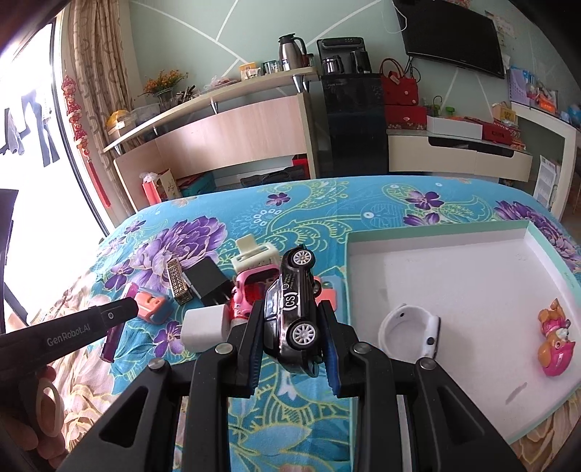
the white charger at x=204, y=325 z distance from camera: 17.8cm
nearest pick (the white tray at x=472, y=290, the wooden desk at x=232, y=142): the white tray
sensor-to-black toy car at x=292, y=305 distance: 10.0cm
